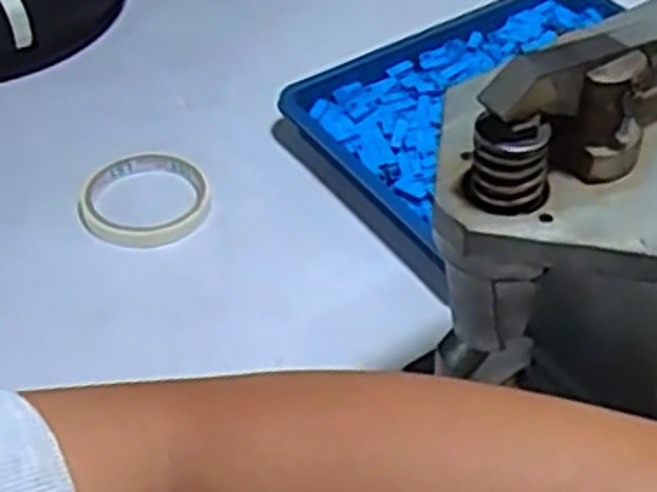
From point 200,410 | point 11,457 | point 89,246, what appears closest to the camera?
point 11,457

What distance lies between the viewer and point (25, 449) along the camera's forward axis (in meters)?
0.276

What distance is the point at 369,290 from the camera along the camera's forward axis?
0.670 metres

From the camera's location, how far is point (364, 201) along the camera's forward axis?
68.0cm

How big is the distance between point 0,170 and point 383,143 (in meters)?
0.282

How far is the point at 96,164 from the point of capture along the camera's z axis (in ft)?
2.393

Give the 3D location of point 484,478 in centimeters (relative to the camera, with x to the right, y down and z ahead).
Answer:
(4.3, 6.4, 27.0)

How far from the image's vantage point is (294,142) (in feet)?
2.464

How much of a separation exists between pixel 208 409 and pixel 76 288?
40.3cm

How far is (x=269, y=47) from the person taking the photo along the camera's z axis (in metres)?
0.831

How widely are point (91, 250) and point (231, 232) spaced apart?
0.312 ft

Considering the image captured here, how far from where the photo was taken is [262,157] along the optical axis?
30.38 inches

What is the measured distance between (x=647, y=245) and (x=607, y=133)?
50 millimetres

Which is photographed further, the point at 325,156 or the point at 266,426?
the point at 325,156

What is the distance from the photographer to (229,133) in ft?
2.574

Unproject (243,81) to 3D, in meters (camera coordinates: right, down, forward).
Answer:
(-0.070, -0.138, 0.811)

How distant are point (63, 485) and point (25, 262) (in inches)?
17.02

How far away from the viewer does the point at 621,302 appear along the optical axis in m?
0.483

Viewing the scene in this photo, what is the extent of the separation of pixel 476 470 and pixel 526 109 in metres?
0.147

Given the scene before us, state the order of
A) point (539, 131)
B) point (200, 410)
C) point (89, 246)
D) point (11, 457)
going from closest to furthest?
point (11, 457)
point (200, 410)
point (539, 131)
point (89, 246)

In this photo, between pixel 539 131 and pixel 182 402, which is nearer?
pixel 182 402

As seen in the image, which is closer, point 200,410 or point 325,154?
point 200,410

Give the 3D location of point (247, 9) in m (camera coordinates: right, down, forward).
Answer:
(-0.073, -0.215, 0.878)
